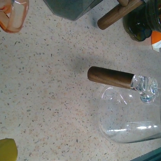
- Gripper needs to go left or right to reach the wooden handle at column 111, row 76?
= right
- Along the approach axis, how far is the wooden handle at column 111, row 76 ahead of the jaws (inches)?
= 4.7
